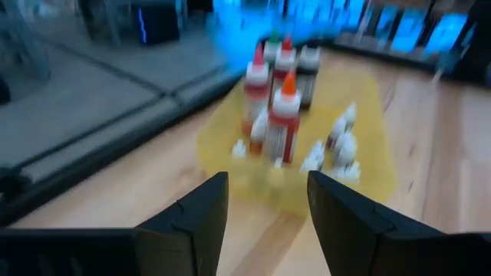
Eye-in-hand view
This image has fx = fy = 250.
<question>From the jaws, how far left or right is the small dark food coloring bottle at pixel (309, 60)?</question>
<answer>Looks like 8.0 cm to the right.</answer>
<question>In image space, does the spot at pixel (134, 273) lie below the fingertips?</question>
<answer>Yes.</answer>
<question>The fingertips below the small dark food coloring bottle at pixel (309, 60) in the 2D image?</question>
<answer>Yes.</answer>
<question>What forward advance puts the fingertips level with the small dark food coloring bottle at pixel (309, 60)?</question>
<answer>Estimated 28.5 cm.</answer>
